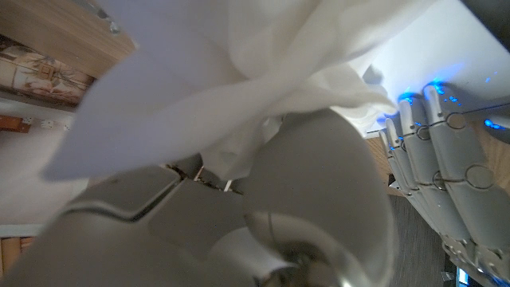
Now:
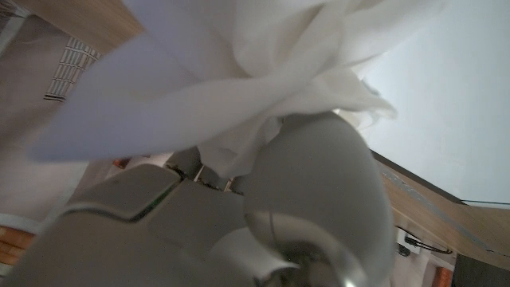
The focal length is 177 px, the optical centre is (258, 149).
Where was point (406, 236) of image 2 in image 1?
hidden
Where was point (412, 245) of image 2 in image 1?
hidden
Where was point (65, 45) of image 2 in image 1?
out of view
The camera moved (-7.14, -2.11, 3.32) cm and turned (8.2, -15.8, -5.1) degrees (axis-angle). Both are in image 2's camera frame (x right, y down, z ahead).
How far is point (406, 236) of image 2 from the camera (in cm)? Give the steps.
Same point in image 1: hidden, so can't triangulate
Depth by eye: about 59.2 cm
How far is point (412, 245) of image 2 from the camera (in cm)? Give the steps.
Same point in image 1: hidden, so can't triangulate
Depth by eye: about 59.5 cm
